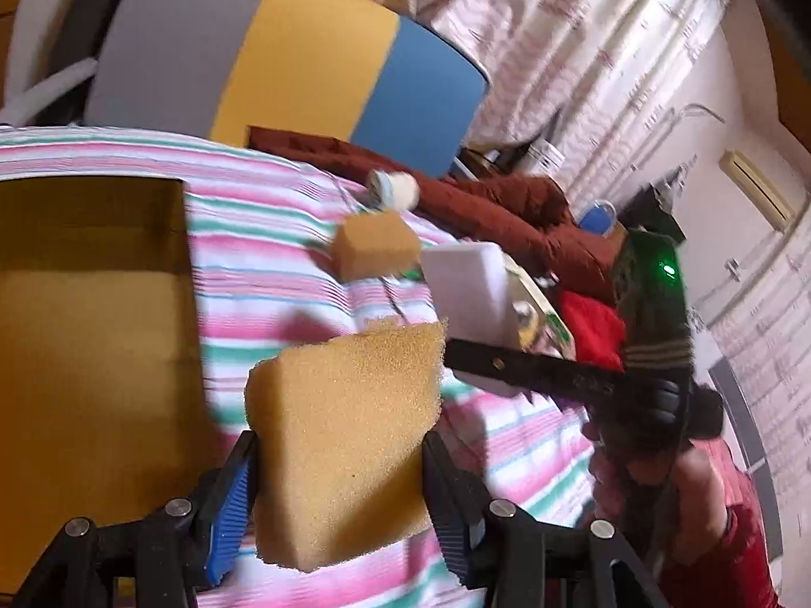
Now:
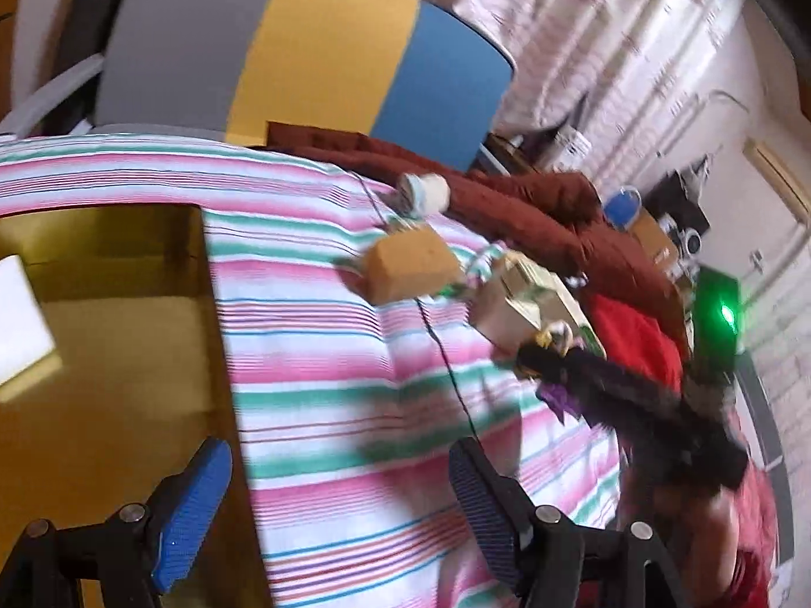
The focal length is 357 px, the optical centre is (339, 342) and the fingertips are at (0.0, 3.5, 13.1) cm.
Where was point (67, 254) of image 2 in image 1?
[55, 228]
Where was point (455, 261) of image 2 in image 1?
[418, 242]
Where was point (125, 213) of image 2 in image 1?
[111, 190]
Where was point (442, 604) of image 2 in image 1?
[412, 565]
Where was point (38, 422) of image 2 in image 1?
[15, 377]
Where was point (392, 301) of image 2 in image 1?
[359, 279]
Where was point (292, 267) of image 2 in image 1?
[264, 244]
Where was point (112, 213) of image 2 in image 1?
[100, 188]
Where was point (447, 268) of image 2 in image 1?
[410, 247]
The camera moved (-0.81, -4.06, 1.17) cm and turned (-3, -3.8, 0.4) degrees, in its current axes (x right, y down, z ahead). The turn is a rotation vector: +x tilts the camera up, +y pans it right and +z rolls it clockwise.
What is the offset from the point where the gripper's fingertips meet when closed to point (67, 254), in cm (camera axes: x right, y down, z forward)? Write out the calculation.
Match in image 1: (55, 228)
Lens distortion: too large to triangulate
Depth ≈ 21.1 cm
Right of the camera ≈ -21.0 cm
Down from the camera ≈ -6.8 cm
Offset = (right, down, depth) - fingertips = (-21.0, -6.8, 21.1) - (0.0, 3.5, 13.1) = (-21.0, -10.3, 8.0) cm
Between the fingers? no
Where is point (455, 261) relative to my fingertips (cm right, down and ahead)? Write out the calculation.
Match in image 1: (418, 242)
Lens distortion: small
Without the rotation = (418, 242) rotated by (3, 3.8, -0.4) degrees = (444, 219)
Parallax in y = 219 - 261 = -42 px
Pixels from centre = 219 - 342 = -123 px
Depth = (focal length * move down - pixels from centre * move ahead) / parallax = (357 * (-4.06) - (-123) * 1.17) / (-42) = (-1449.42 - (-143.91)) / (-42) = -1305.51 / (-42) = 31.1 cm
Right of the camera ≈ 10.8 cm
Down from the camera ≈ -7.5 cm
Offset = (right, down, depth) - fingertips = (10.8, -7.5, 31.1) - (0.0, 3.5, 13.1) = (10.8, -11.0, 18.0) cm
Between the fingers? no
